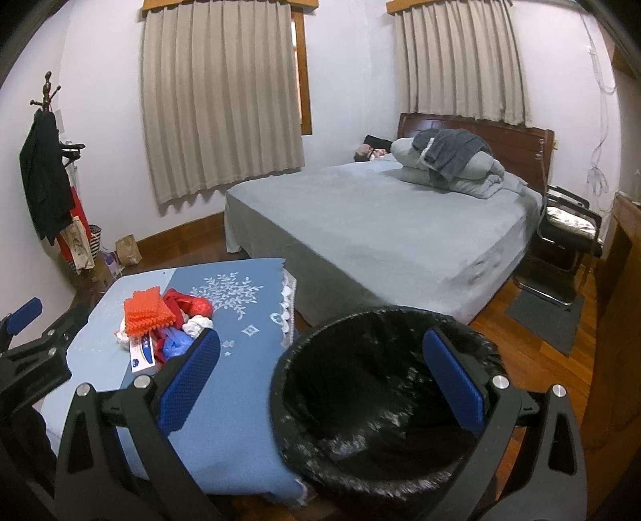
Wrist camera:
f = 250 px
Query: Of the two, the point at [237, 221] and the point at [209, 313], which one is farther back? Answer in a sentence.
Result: Ranking the point at [237, 221] and the point at [209, 313] by depth, the farther comes out as the point at [237, 221].
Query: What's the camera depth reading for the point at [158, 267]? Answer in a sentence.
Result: The depth of the point at [158, 267] is 175.6 centimeters.
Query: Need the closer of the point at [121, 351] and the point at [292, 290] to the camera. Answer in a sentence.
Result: Out of the point at [121, 351] and the point at [292, 290], closest to the camera is the point at [121, 351].
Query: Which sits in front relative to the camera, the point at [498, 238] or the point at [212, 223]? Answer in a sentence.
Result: Weighing the point at [498, 238] against the point at [212, 223] for camera distance, the nearer is the point at [498, 238].
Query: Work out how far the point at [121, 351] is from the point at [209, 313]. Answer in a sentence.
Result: A straight line from the point at [121, 351] to the point at [209, 313] would be 23.5 centimeters long.
